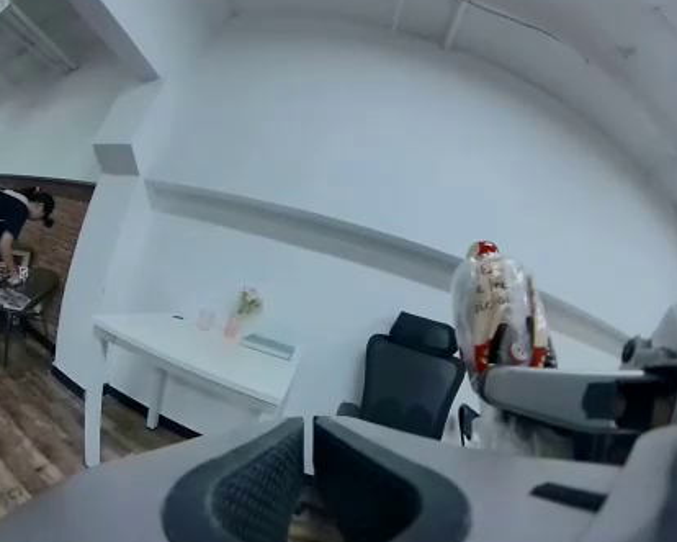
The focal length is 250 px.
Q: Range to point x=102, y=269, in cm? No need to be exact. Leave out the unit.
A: 107
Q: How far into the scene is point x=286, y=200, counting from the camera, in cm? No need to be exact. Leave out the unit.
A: 121
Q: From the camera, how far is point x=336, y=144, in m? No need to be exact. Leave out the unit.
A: 1.27
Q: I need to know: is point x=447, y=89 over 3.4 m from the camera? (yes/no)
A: no
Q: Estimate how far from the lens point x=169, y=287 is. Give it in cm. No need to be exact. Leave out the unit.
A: 127
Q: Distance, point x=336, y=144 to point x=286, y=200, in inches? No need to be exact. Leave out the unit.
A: 16
